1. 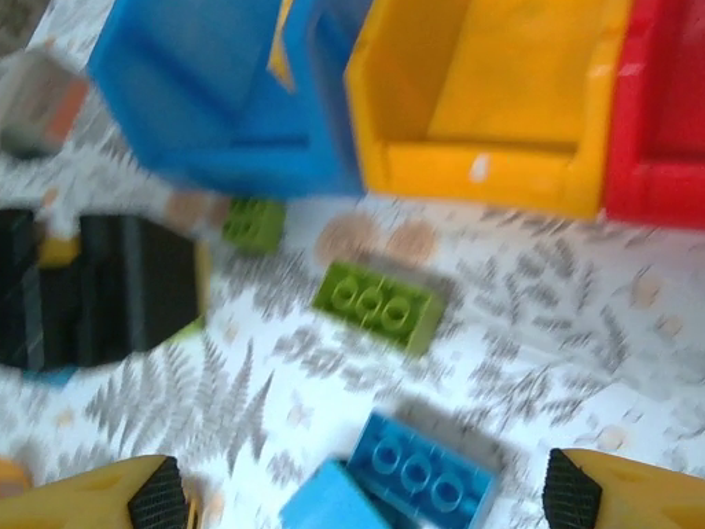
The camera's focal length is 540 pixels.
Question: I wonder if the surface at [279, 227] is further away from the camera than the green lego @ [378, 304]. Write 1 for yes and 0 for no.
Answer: 1

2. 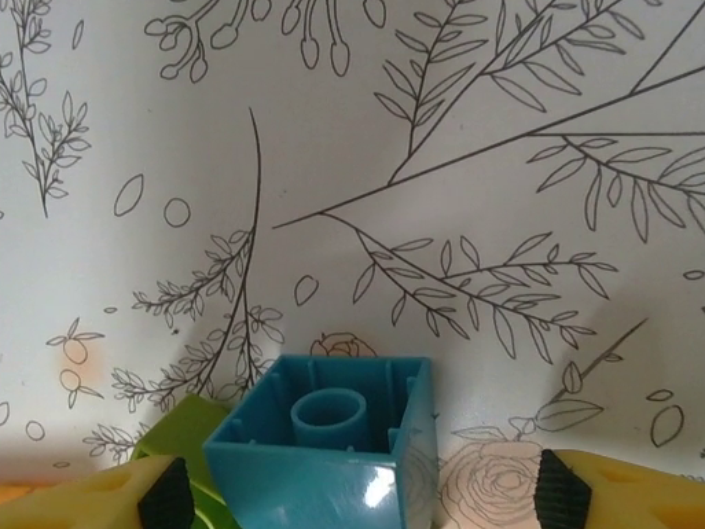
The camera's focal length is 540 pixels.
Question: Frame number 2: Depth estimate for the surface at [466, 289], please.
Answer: approx. 0.097 m

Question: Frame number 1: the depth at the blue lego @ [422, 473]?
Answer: approx. 0.238 m

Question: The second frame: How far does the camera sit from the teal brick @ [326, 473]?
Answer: approx. 0.079 m

